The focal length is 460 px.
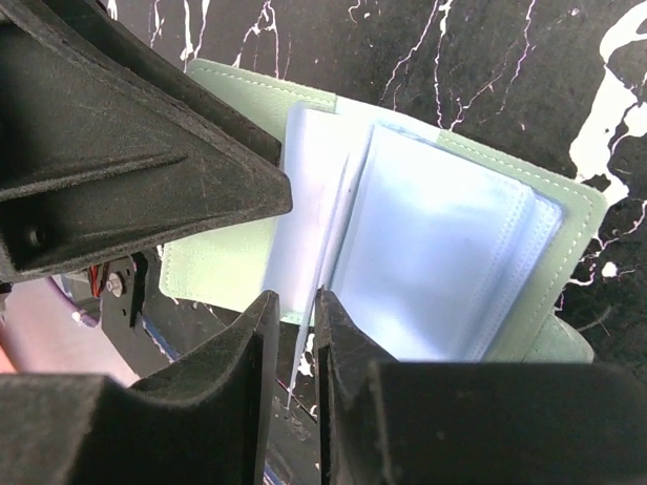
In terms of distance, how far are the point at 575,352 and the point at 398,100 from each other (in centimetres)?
10.6

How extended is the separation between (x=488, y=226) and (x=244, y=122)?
89 millimetres

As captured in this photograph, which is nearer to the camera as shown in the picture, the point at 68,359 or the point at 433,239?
the point at 433,239

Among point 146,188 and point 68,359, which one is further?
point 68,359

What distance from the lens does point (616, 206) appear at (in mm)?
133

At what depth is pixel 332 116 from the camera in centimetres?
16.0

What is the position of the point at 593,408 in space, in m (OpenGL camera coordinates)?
(0.019, -0.012, -0.032)

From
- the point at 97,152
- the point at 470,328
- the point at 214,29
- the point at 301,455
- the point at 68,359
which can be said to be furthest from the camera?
the point at 68,359

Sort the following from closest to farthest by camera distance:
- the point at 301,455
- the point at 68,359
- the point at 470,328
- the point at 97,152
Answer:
1. the point at 97,152
2. the point at 470,328
3. the point at 301,455
4. the point at 68,359

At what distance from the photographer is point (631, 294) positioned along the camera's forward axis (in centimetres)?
13.4

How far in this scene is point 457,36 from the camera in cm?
15.3

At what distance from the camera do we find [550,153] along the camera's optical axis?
0.14 metres

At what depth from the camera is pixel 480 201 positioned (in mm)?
141

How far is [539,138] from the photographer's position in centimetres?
14.3

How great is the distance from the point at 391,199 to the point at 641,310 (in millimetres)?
82

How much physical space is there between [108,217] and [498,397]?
127 millimetres

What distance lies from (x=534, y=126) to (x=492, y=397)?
0.13 metres

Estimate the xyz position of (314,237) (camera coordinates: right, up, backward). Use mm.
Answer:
(-4, 2, -175)

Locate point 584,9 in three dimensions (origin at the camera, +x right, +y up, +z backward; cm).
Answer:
(7.4, 6.6, -12.9)

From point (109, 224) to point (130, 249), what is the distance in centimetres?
1.1

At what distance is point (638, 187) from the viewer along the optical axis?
5.05 inches

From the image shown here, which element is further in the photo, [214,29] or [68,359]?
[68,359]

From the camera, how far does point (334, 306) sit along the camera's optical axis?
12.4 cm
